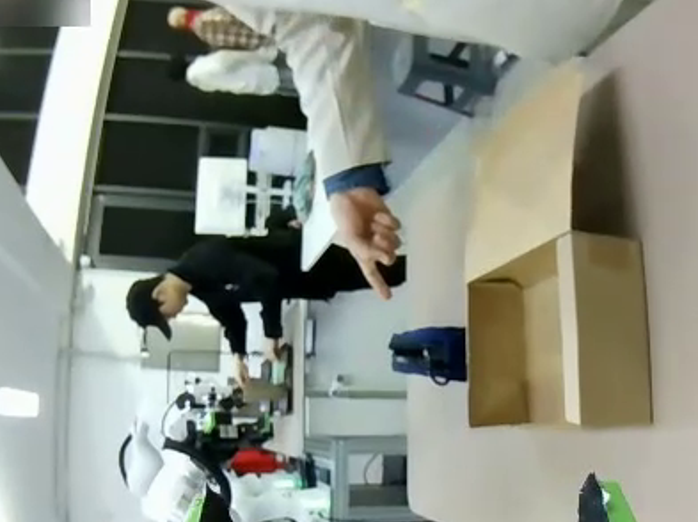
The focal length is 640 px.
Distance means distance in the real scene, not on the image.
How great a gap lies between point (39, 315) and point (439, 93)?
12.557ft

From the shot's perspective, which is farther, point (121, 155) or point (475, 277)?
point (121, 155)

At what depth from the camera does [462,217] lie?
1.035 meters

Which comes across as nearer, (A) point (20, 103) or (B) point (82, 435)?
(B) point (82, 435)

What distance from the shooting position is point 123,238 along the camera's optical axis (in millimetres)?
6615

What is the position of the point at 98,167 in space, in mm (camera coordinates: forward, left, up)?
(6749, 2749, 1055)

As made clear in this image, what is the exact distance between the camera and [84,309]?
20.602 ft

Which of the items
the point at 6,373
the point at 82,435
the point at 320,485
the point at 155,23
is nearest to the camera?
the point at 320,485

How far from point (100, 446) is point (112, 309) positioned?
1390 millimetres

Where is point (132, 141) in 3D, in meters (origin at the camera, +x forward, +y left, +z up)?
(6.936, 2.424, 1.364)

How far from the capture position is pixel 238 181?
463.3 centimetres

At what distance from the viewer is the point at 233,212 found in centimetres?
455.4

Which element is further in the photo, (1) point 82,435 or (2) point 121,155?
(2) point 121,155

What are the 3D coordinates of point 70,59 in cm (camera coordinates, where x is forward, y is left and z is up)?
(693.4, 328.0, 240.6)

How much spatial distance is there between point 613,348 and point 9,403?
450.0 centimetres

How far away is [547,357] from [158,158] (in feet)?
22.108

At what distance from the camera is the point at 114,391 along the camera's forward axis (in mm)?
6107

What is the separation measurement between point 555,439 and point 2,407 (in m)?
4.176

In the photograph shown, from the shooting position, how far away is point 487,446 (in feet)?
2.912

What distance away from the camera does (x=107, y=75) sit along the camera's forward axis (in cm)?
709.3

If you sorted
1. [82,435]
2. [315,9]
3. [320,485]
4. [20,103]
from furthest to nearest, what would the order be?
[20,103]
[82,435]
[320,485]
[315,9]

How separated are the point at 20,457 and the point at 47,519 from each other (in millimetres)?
948

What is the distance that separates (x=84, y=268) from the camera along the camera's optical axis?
6.396 m
